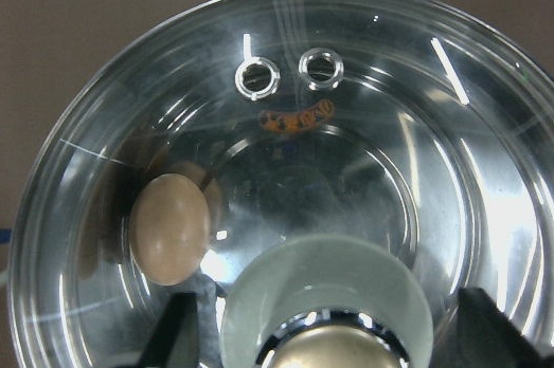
Query: If the picture stays fixed, which way must the frame move to put the tan egg @ (170, 228) in the centre, left or right?
Result: left
Query: If this photo were mirrored by mistake, on which side of the lid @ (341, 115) would the tan egg @ (170, 228) appear, right or left?
Result: right
